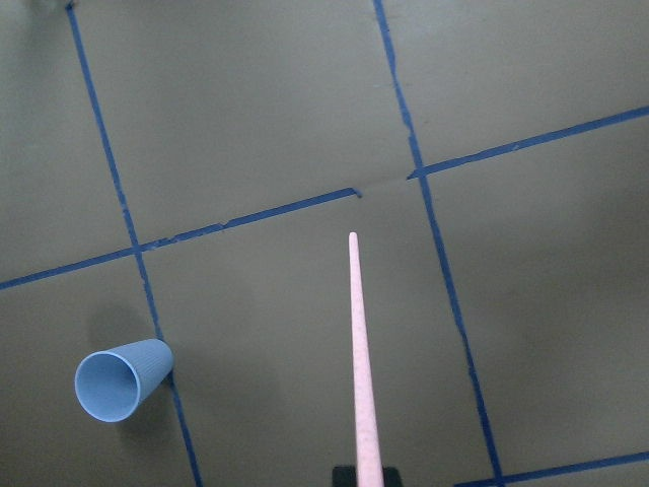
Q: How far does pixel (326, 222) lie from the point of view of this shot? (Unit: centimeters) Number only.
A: 59.9
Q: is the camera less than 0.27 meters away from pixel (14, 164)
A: no
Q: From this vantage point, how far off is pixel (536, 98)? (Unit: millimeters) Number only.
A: 552
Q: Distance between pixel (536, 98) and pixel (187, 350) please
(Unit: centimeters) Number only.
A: 54.7
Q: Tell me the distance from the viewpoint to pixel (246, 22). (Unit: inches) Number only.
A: 23.6
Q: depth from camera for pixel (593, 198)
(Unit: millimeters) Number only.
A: 550
